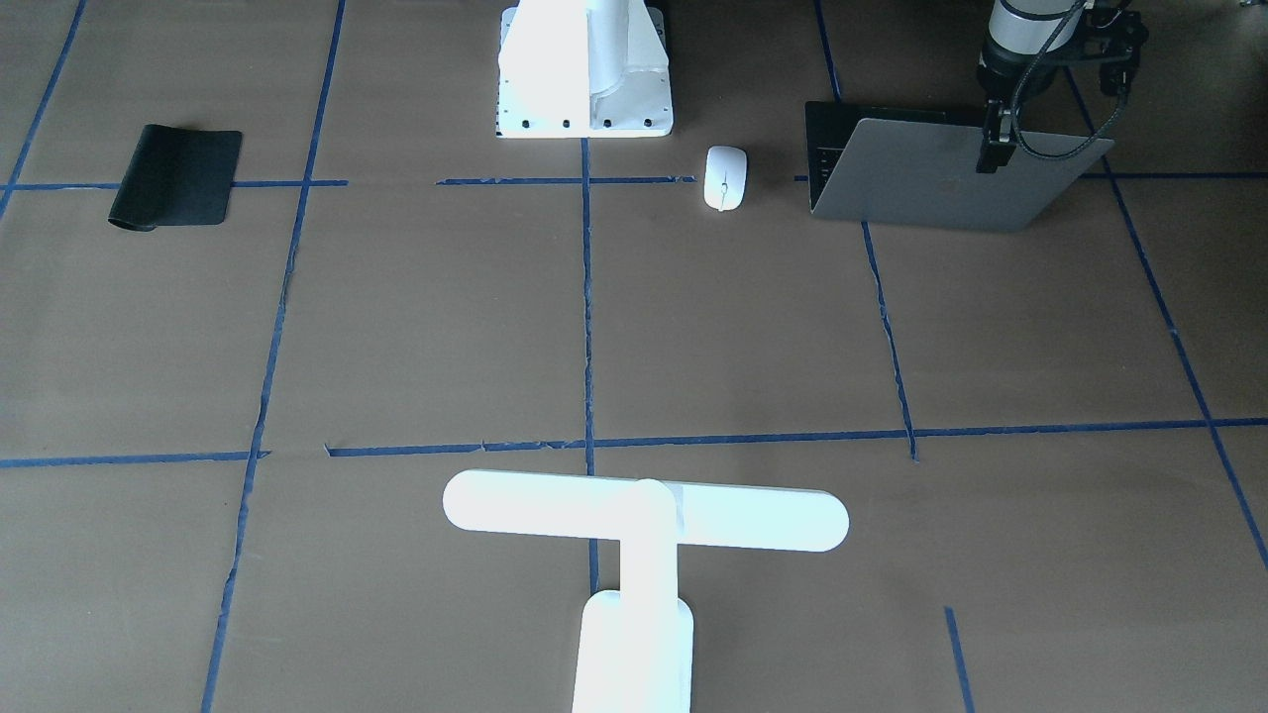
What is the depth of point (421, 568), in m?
0.770
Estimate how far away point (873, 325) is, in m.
0.921
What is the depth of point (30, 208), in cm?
92.7
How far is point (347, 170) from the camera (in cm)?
98.4
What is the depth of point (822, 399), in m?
0.876
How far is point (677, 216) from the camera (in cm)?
97.6
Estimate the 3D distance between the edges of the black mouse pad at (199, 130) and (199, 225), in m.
0.161
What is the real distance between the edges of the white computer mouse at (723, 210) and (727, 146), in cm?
10.7
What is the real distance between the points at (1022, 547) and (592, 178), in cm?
74.0
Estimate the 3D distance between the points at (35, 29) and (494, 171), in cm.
76.8
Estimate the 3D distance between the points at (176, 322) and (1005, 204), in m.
1.099
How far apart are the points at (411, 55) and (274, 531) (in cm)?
74.0
